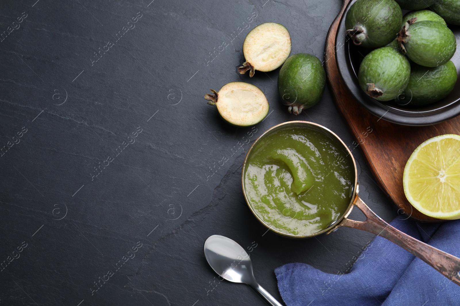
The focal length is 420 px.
Measured across, the green feijoa jam comes to 8 centimetres.
To grasp the halved feijoa fruit at pixel (239, 103), the gripper must open about 4 centimetres.
Along the camera's viewing axis, the green feijoa jam is 32 centimetres out.
In the real scene, the halved feijoa fruit at pixel (239, 103) and the green feijoa jam at pixel (298, 180) are separated by 9 centimetres, point to point.
Physically, the halved feijoa fruit at pixel (239, 103) is about 6 centimetres in length.
